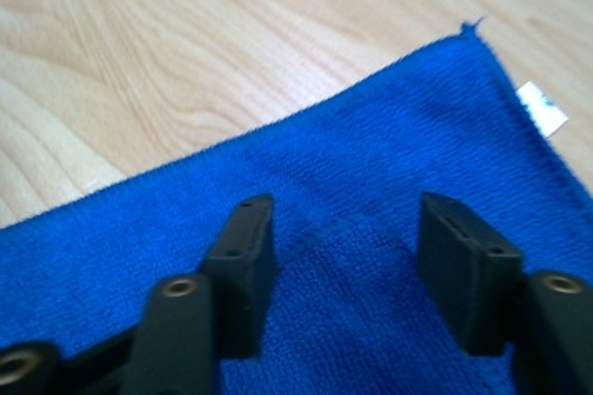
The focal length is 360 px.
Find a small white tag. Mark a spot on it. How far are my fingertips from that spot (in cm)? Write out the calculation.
Where the fingertips would meet: at (344, 216), depth ≈ 11.2 cm
Small white tag: at (548, 115), depth ≈ 13.7 cm
Ahead = object depth − fingertip depth = 13.7 − 11.2 = 2.5 cm
Right of the fingertips ≈ 8.0 cm
Down from the fingertips ≈ -3.7 cm
Total distance = √(ahead² + right² + down²) = √(2.5² + 8.0² + (-3.7)²) = 9.2 cm
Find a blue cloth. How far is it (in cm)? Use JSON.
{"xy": [427, 129], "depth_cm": 13.4}
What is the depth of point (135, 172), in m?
0.13
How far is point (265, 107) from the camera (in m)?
0.14
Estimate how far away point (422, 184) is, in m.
0.13
